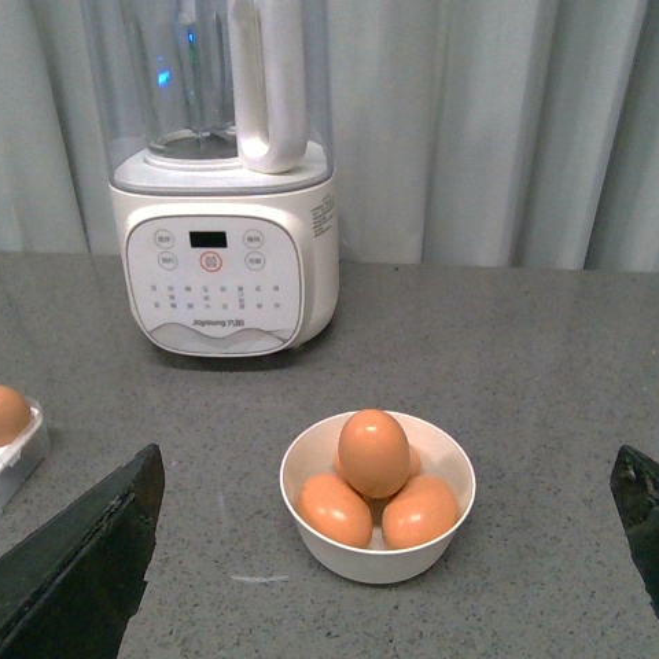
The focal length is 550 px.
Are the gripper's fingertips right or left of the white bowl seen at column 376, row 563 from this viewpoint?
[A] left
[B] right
A
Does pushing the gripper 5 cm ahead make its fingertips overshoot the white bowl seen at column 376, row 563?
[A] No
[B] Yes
A
